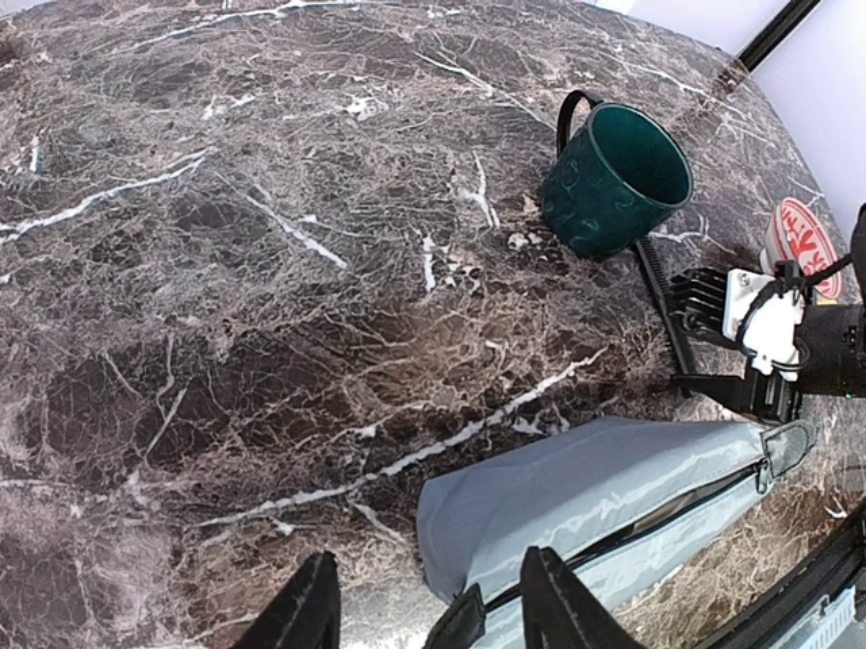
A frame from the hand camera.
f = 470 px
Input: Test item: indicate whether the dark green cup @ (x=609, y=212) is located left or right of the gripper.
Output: Right.
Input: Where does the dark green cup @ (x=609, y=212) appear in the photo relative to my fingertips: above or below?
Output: Above.
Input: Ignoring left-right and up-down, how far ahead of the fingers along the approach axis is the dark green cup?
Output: Around 221 millimeters.
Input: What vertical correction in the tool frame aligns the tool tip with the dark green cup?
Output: 41 millimeters up.
